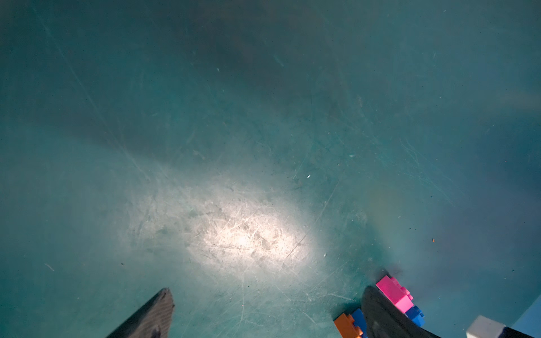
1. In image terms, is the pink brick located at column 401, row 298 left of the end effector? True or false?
False
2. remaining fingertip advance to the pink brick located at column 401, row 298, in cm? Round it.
About 9cm.
